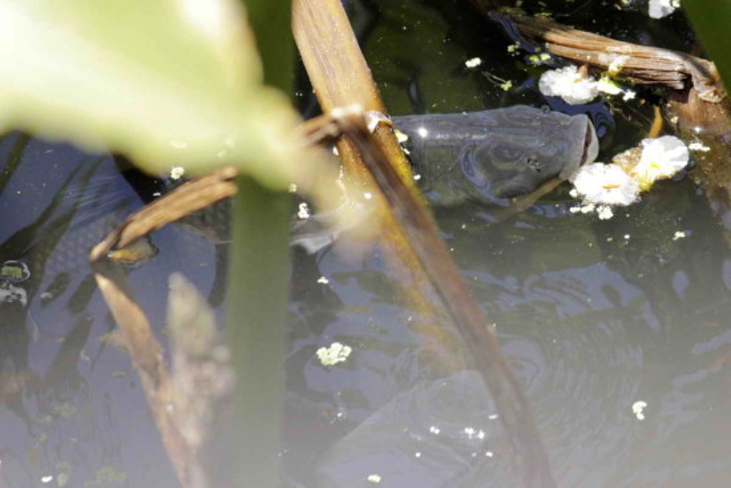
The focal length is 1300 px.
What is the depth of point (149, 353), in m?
0.935
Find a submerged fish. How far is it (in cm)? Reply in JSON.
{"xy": [435, 157], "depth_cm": 108.8}
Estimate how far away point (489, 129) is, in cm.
110.4
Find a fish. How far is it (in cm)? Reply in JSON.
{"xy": [496, 150], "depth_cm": 109.4}
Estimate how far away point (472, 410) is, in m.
0.962
